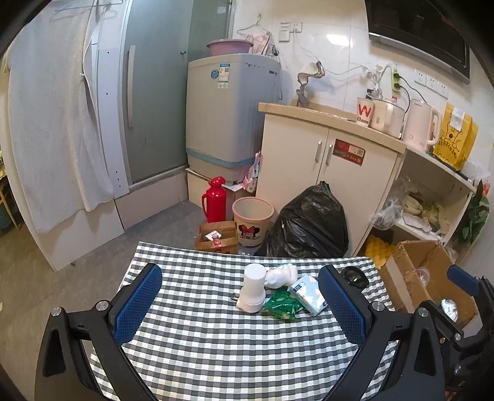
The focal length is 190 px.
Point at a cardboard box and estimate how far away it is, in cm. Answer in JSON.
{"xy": [227, 244], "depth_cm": 81.9}
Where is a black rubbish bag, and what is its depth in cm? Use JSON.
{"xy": [309, 227], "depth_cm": 83.6}
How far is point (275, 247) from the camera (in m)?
0.90
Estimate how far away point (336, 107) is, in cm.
97.3
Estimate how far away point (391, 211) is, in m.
0.66
